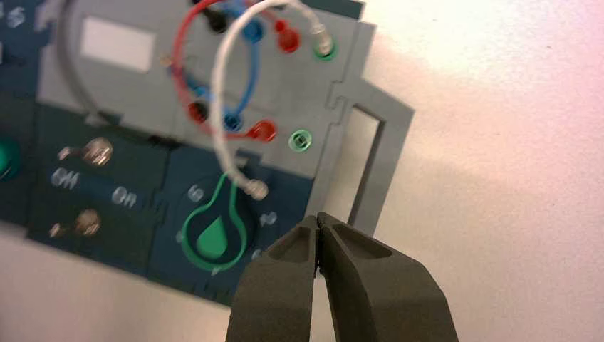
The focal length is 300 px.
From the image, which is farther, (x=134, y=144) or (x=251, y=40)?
(x=134, y=144)

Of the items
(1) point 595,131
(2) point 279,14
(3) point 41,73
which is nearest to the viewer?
(2) point 279,14

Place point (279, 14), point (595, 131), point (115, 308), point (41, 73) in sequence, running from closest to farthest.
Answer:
point (279, 14) → point (41, 73) → point (595, 131) → point (115, 308)

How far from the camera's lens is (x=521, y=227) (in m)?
0.269

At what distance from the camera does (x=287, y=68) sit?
185 mm

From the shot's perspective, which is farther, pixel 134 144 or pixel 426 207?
pixel 426 207

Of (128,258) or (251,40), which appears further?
(128,258)

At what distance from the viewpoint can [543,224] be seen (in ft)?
0.876

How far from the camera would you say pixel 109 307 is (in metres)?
0.330

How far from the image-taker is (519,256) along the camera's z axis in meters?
0.273

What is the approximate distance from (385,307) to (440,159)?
0.229 meters

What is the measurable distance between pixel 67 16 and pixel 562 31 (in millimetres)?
367

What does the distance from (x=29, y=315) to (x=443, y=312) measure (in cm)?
45.5

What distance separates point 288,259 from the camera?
87 millimetres

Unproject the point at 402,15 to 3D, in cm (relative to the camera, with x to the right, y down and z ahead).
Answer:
(8.8, -13.2, 25.1)

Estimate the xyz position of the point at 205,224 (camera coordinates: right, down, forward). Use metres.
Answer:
(-0.057, 0.032, 0.186)

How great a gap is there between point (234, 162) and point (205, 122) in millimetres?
32

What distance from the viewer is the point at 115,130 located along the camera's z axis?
0.204 m

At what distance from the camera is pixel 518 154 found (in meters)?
0.260

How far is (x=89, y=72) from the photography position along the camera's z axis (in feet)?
0.656

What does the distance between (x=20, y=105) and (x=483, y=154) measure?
361mm

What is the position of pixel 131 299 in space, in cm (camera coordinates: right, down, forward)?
(-18.0, 13.8, 32.5)

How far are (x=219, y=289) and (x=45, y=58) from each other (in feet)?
0.645
